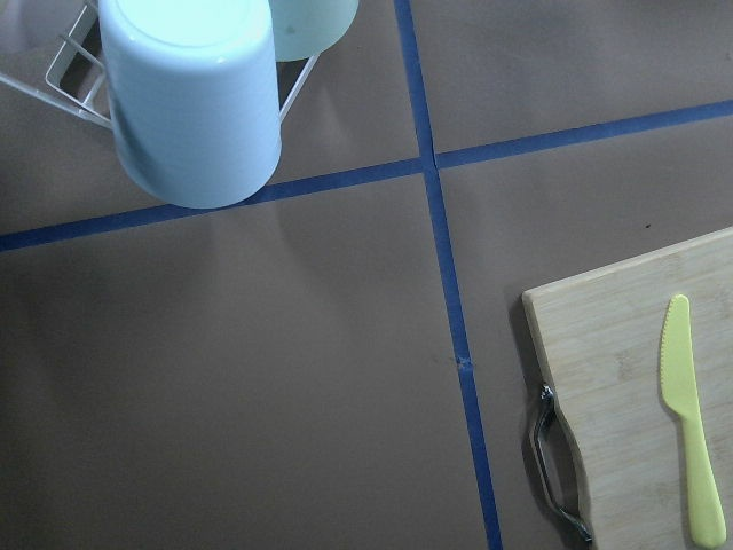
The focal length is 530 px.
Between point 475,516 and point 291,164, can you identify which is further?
point 475,516

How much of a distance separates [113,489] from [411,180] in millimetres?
279

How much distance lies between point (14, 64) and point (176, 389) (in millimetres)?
222

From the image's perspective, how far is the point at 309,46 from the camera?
0.789 ft

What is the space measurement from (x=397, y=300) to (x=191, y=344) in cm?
13.5

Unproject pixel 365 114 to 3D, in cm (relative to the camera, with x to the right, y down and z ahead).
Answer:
(-0.1, -10.3, 33.6)

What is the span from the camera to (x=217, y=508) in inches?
13.85

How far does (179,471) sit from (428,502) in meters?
0.17

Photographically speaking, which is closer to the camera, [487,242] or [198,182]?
[198,182]

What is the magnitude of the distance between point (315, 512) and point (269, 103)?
0.879ft

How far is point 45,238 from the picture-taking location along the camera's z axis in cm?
33.1

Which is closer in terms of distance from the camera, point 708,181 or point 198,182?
point 198,182

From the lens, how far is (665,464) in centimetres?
35.2

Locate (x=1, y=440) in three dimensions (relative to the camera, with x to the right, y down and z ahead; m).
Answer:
(-0.235, 0.104, 0.340)

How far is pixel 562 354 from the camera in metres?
0.34

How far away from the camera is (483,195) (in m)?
0.34

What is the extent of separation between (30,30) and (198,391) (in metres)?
0.22

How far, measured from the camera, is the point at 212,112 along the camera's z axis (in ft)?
0.64

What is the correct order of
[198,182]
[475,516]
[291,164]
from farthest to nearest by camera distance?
[475,516], [291,164], [198,182]

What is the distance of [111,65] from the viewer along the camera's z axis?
18.7cm

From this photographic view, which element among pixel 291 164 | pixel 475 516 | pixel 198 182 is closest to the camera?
pixel 198 182

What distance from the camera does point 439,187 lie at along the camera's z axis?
1.123 feet

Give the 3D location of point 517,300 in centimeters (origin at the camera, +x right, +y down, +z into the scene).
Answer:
(9.9, 1.5, 35.1)
